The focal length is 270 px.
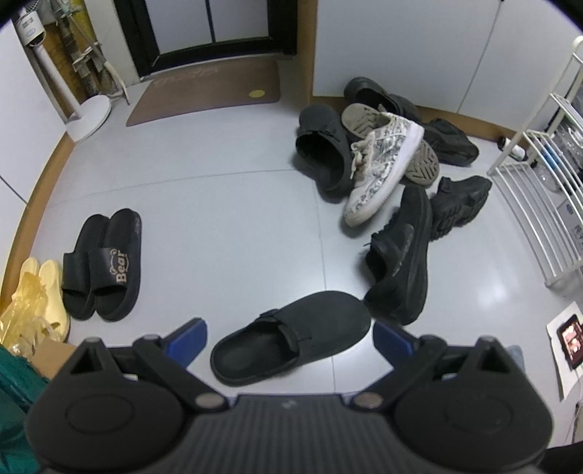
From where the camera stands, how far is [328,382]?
45.0cm

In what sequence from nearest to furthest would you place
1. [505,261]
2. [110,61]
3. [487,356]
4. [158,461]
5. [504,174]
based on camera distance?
[158,461]
[487,356]
[505,261]
[504,174]
[110,61]

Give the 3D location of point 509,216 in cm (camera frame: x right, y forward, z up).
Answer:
(68.6, 60.9, 11.6)

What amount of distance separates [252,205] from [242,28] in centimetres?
86.2

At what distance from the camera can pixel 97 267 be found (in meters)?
0.46

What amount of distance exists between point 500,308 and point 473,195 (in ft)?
0.94

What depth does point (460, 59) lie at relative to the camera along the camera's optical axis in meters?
0.48

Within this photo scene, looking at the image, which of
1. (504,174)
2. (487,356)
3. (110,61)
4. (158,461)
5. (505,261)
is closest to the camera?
(158,461)

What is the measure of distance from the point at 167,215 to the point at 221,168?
185mm

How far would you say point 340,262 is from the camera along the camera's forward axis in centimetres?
54.9

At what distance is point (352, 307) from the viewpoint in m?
0.46

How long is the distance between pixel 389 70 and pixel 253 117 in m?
0.44

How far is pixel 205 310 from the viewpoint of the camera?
1.669 ft

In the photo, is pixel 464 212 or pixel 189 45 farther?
pixel 189 45

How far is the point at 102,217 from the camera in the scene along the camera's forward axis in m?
0.57

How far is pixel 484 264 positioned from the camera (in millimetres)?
543

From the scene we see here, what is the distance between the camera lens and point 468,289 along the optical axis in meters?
0.52

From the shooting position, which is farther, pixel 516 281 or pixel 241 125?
pixel 241 125

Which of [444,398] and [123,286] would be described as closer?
[444,398]

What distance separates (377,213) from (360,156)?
5.62 inches

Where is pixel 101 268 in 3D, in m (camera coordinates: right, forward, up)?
(-0.387, 0.461, -0.031)

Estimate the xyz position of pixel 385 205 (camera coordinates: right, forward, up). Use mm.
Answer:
(237, 609, 117)

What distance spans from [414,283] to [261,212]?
0.36 meters
